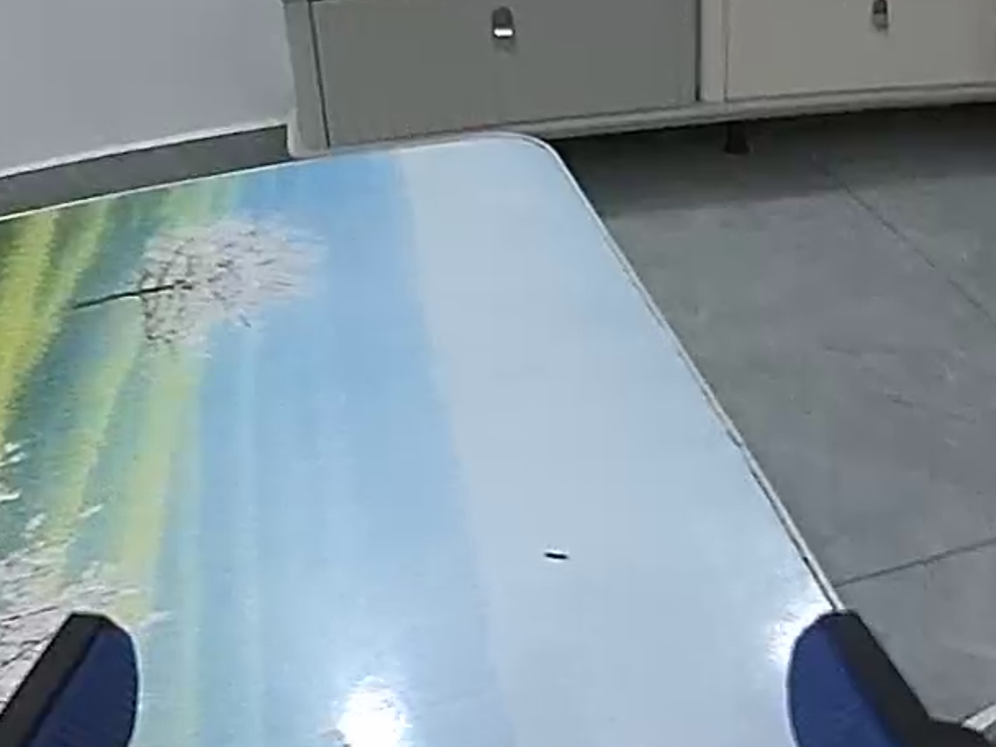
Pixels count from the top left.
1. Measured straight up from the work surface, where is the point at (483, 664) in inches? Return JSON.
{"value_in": 0}
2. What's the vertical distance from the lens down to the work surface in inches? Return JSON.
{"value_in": 8}
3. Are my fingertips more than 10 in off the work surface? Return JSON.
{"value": false}
